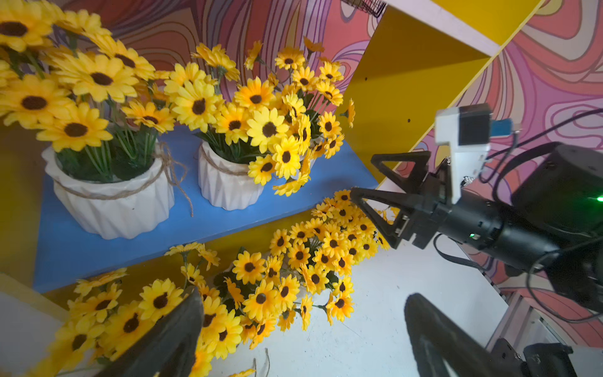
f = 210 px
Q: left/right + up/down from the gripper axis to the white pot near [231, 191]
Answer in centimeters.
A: left 8.8 centimeters and down 3.7 centimeters
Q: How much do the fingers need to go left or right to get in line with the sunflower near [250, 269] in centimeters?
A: left 6.3 centimeters
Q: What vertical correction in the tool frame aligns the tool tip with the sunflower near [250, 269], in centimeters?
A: down 10.9 centimeters
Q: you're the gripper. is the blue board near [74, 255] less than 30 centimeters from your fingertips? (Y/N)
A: Y
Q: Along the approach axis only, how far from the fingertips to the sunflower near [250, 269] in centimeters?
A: 12.0 centimeters
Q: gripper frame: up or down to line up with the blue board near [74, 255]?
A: down
